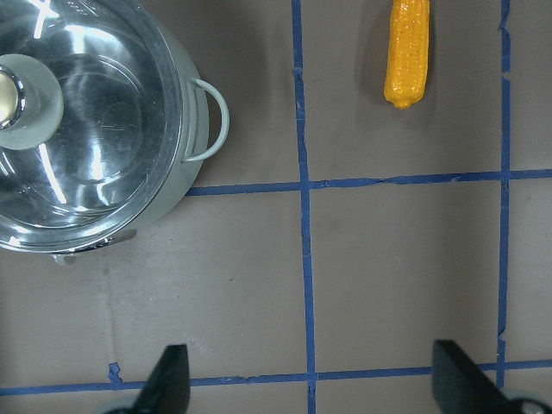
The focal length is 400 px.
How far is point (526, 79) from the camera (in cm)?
45.2
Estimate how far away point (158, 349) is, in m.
0.488
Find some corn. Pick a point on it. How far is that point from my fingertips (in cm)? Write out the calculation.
Where the fingertips would meet: pixel (308, 354), depth ≈ 16.0 cm
Corn: pixel (407, 52), depth ≈ 41.6 cm
Ahead = object depth - fingertip depth = 41.6 - 16.0 = 25.6 cm
Right of the fingertips ≈ 12.1 cm
Down from the fingertips ≈ -21.9 cm
Total distance = √(ahead² + right² + down²) = √(25.6² + 12.1² + (-21.9)²) = 35.8 cm
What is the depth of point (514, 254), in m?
0.476
